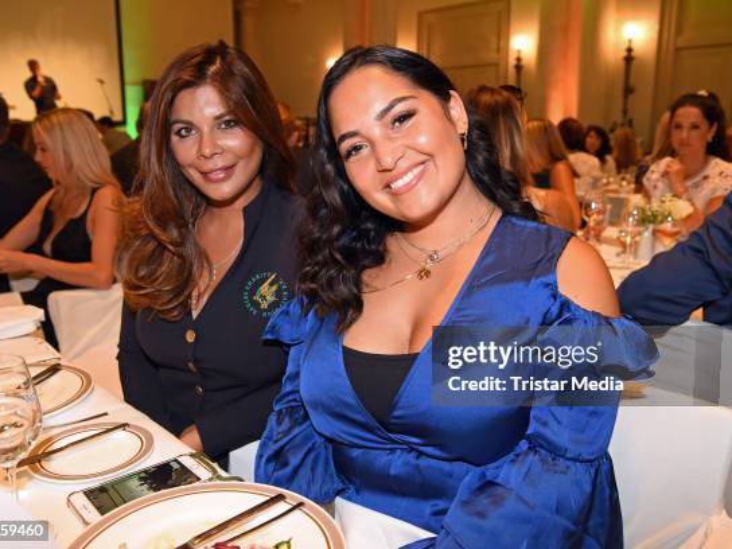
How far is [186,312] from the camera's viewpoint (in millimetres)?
1943

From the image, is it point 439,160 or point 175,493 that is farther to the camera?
point 439,160

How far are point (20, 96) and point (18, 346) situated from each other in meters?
10.7

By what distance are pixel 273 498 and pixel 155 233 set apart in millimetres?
1149

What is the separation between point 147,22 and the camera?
1238cm

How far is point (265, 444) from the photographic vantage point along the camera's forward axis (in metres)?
1.58

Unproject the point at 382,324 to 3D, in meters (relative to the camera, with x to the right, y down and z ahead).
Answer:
(0.04, 0.11, 1.48)

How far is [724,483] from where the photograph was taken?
4.45ft

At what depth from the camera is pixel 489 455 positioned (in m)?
1.34

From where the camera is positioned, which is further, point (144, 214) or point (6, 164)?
point (6, 164)

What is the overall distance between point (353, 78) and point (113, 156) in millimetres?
4424

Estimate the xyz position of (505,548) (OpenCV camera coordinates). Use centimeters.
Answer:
(25, 49, 122)

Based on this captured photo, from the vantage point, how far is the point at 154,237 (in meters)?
2.06

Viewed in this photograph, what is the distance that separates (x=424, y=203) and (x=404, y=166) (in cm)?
9

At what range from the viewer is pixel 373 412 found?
1398mm

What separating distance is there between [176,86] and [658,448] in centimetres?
149

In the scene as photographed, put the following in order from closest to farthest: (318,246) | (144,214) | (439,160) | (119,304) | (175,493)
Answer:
1. (175,493)
2. (439,160)
3. (318,246)
4. (144,214)
5. (119,304)

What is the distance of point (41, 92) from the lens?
1099 cm

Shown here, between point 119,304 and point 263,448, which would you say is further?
point 119,304

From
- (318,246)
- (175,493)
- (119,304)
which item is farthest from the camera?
(119,304)

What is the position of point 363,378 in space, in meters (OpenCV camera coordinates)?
(0.00, 0.22, 1.41)

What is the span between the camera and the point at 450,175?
144 cm

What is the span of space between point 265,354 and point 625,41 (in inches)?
405
